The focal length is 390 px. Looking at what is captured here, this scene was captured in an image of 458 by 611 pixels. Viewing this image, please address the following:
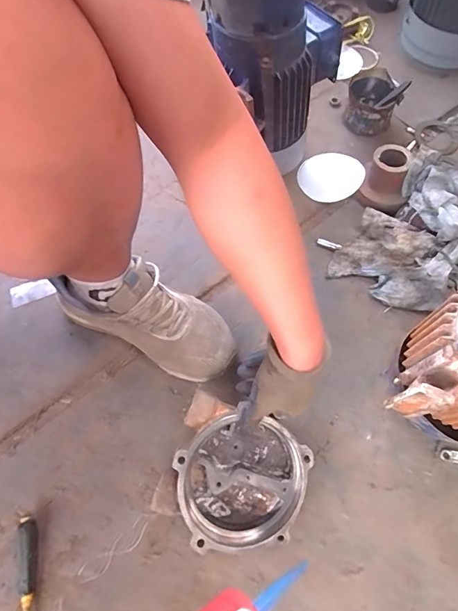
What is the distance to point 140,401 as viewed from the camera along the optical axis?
0.626 meters

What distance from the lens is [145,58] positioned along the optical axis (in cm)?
23.5

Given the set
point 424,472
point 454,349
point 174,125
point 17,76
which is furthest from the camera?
point 424,472

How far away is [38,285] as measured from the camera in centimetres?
70.8

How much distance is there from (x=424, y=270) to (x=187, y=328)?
384mm

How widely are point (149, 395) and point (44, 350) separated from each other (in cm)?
19.0

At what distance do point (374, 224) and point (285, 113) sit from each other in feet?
0.792

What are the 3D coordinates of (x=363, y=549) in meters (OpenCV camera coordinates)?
(0.185, 0.326, 0.538)

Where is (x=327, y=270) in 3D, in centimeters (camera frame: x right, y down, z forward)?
(17.9, -6.6, 67.9)

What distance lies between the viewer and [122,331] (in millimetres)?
591

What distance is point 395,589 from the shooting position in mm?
521

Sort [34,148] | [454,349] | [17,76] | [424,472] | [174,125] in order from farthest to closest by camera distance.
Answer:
1. [424,472]
2. [454,349]
3. [174,125]
4. [34,148]
5. [17,76]

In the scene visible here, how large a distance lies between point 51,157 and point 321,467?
1.737 ft

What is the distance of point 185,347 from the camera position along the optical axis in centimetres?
58.7

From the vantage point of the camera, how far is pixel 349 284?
665 millimetres

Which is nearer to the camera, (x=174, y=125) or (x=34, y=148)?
(x=34, y=148)

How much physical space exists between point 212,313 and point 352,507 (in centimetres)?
34.1

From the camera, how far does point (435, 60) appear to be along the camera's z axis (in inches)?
30.27

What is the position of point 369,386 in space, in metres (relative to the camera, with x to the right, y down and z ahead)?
(0.225, 0.126, 0.608)

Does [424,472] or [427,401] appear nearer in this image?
[427,401]

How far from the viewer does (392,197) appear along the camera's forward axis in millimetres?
684

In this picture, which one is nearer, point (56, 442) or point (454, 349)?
point (454, 349)

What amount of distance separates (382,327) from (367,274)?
9.4 cm
